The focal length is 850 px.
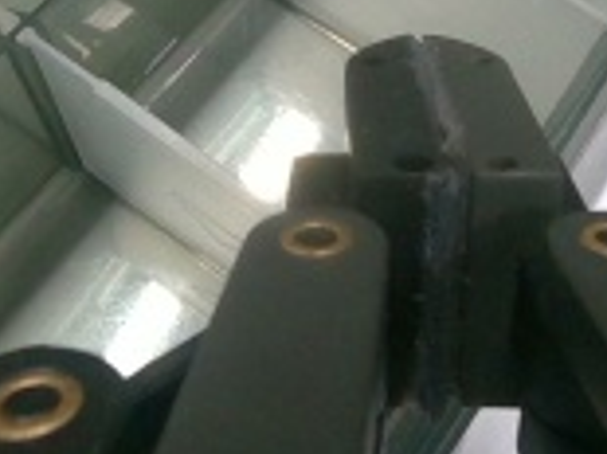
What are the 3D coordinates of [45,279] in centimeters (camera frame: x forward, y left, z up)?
(13.9, 4.1, -0.8)

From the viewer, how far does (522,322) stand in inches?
2.86

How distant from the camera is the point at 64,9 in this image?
0.375ft

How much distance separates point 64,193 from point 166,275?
0.022 metres

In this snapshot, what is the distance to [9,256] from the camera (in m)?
0.140

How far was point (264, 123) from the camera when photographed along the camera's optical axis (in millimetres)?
150

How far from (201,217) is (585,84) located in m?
0.055

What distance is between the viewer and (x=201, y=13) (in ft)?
0.499

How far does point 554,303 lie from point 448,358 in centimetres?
1.6

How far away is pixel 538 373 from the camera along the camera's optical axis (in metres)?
0.071

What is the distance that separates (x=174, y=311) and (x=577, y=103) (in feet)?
0.229

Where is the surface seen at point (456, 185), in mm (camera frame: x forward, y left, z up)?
(70, -13, 3)

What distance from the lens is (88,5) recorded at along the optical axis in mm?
119

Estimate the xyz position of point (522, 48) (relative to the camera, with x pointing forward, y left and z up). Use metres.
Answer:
(0.125, -0.033, 0.027)

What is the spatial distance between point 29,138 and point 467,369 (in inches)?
3.13

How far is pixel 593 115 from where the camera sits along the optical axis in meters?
0.109

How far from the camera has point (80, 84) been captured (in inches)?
4.22
